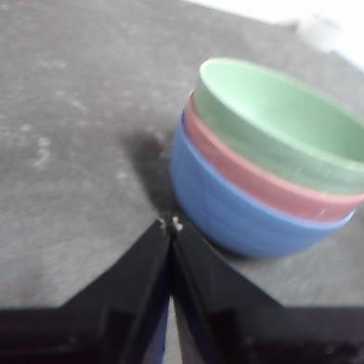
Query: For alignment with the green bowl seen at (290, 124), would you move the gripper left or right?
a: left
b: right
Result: b
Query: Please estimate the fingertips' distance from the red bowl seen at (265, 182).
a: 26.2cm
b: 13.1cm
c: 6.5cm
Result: b
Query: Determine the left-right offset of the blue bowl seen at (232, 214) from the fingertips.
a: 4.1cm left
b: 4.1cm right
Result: b
